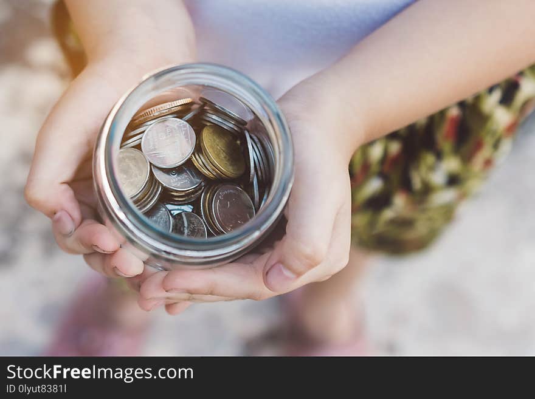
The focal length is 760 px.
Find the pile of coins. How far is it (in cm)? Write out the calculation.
Position in the image: (195, 166)
Opposite edges: (121, 146), (269, 184)
Size in the image = sqrt((269 - 121)^2 + (184 - 146)^2) = 153 px
Real size: about 6.4 cm
Depth = focal length * real size / size in the image = 760 * 6.4 / 153 = 31.8 cm
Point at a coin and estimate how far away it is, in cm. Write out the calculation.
Position in the image: (161, 110)
Opposite edges: (130, 122), (193, 100)
Size in the image = sqrt((193 - 130)^2 + (122 - 100)^2) = 67 px
Real size: about 2.7 cm
Depth = focal length * real size / size in the image = 760 * 2.7 / 67 = 30.6 cm
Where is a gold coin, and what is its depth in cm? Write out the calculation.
Position in the image: (222, 150)
Opposite edges: (205, 126), (240, 175)
Size in the image = sqrt((240 - 205)^2 + (175 - 126)^2) = 60 px
Real size: about 2.5 cm
Depth = focal length * real size / size in the image = 760 * 2.5 / 60 = 31.7 cm
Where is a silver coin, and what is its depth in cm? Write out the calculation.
Position in the image: (168, 143)
Opposite edges: (143, 152), (194, 132)
Size in the image = sqrt((194 - 143)^2 + (152 - 132)^2) = 55 px
Real size: about 2.3 cm
Depth = focal length * real size / size in the image = 760 * 2.3 / 55 = 31.8 cm
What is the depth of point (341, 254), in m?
0.350
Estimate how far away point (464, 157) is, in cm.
41.7
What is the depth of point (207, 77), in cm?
30.2
